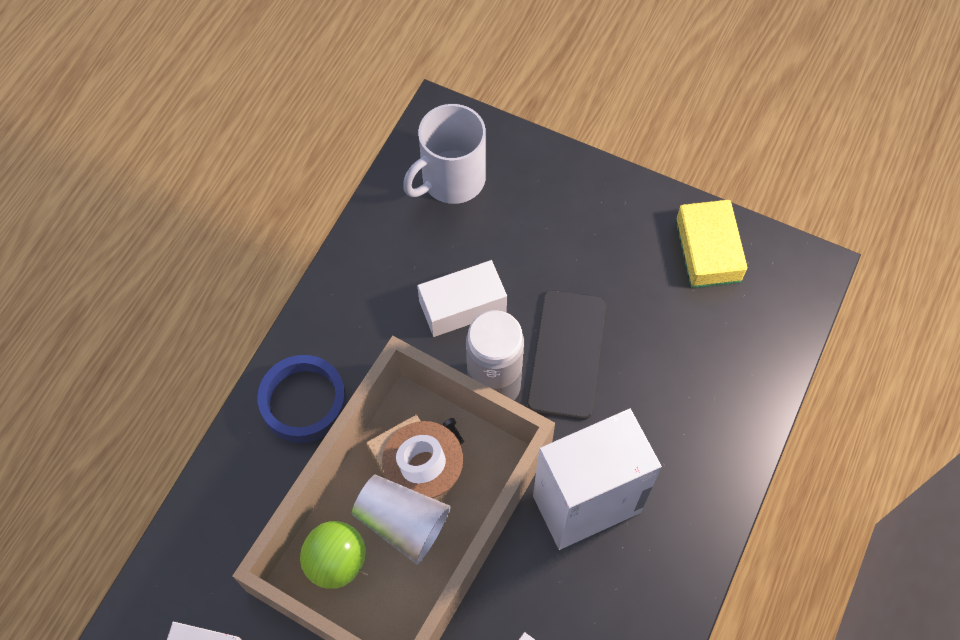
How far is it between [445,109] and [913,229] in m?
1.336

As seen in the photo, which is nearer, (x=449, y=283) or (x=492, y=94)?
(x=449, y=283)

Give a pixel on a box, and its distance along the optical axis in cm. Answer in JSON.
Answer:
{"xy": [594, 478], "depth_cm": 108.9}

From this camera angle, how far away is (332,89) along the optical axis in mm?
2476

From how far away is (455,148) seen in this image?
1.430 meters

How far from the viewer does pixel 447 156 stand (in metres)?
1.429

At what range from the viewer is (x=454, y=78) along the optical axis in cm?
248.6

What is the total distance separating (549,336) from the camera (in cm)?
132.2

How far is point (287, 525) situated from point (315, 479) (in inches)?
2.14

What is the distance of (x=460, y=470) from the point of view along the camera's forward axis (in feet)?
4.009

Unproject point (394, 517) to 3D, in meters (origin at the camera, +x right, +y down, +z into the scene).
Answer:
(-0.086, 0.198, 1.161)

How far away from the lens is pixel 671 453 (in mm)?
1272

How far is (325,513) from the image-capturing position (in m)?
1.242

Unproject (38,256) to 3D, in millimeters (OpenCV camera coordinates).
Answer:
(-882, -127, 2310)

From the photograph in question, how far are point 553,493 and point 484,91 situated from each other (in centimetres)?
150.0

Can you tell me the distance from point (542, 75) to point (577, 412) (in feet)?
4.461

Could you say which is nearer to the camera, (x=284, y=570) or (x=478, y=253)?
(x=284, y=570)
